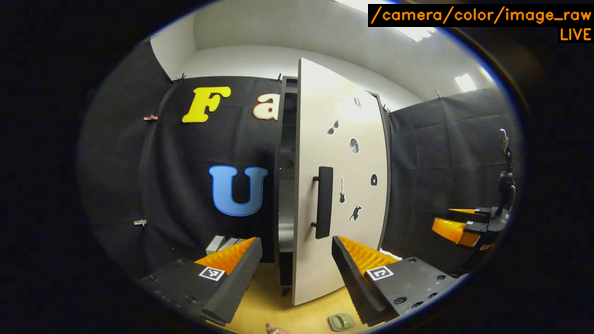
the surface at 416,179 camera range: 94.6 cm
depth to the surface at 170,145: 65.3 cm
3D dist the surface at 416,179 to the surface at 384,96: 105.4 cm
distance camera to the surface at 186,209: 65.9 cm
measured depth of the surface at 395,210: 104.4 cm
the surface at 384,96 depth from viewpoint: 123.7 cm
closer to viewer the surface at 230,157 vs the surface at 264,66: the surface at 230,157
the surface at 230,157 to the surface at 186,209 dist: 45.1 cm
